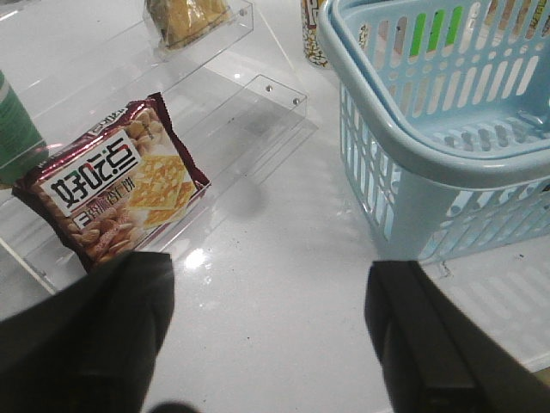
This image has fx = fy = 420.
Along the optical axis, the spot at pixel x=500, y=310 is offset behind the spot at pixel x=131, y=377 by 12 in.
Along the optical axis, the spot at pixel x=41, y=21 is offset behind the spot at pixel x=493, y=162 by 19 in.
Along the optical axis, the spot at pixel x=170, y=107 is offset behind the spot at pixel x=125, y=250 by 7 in.
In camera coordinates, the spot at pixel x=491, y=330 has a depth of 14 in.
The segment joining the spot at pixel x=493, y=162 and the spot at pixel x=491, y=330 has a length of 8 in.
